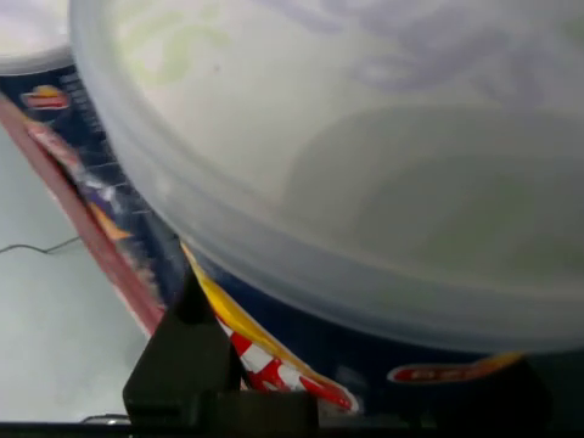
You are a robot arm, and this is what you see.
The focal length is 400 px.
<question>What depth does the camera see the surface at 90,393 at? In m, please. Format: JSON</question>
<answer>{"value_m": 1.09}</answer>
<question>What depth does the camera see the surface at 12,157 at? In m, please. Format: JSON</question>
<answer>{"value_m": 1.49}</answer>
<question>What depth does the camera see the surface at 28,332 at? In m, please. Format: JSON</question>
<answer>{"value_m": 1.18}</answer>
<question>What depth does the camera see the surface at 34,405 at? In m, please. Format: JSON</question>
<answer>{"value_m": 1.09}</answer>
